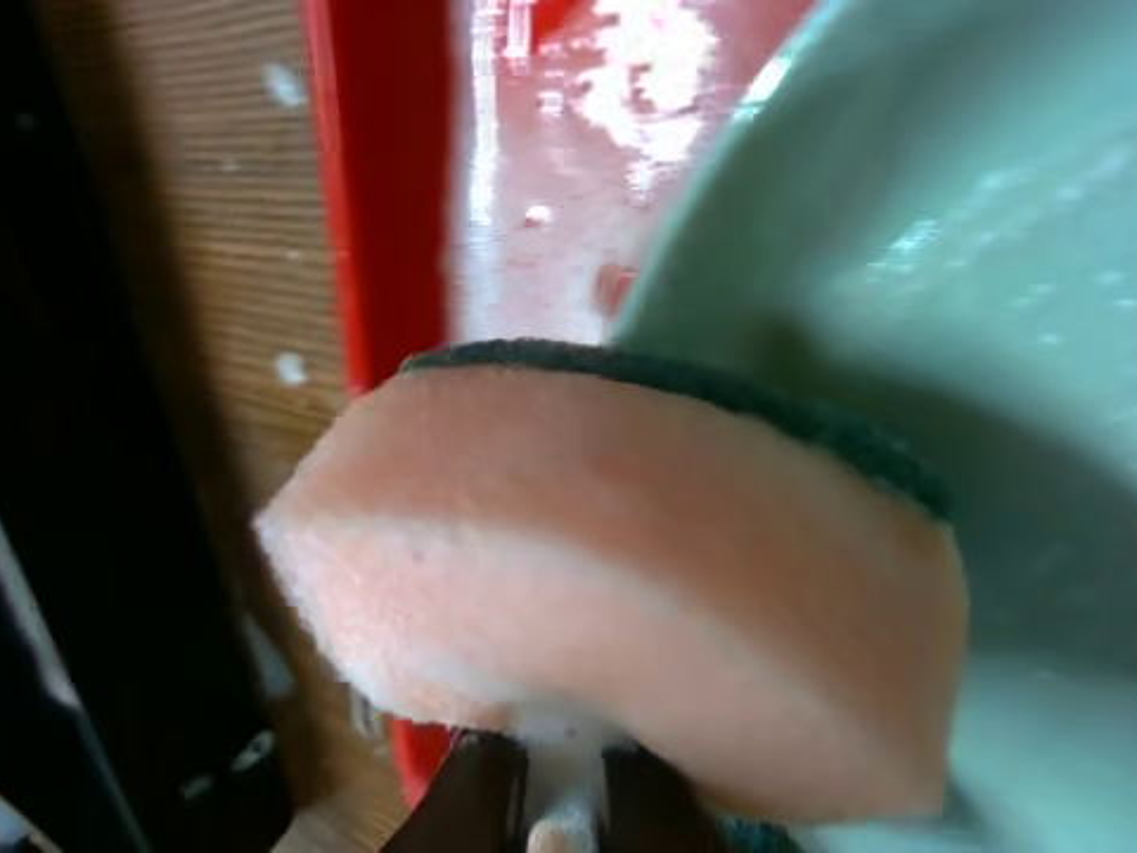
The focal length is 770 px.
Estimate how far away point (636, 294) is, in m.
0.092
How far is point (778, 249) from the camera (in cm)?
8.3
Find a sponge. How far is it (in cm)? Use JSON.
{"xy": [612, 603], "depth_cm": 7.2}
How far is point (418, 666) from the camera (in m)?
0.083
